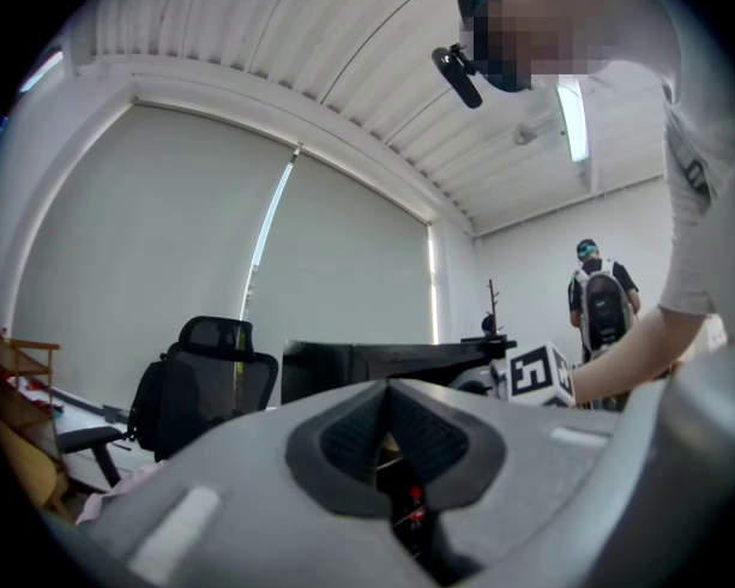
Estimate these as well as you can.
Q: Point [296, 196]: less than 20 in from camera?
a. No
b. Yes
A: a.
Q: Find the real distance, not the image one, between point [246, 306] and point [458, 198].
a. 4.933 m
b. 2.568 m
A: b.
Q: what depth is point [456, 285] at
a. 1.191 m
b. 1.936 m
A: b.
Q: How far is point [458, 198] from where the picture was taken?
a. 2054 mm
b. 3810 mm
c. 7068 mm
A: a.
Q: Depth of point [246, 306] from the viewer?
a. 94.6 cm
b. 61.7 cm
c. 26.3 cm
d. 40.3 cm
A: a.
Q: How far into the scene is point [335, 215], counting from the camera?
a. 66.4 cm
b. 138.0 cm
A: b.
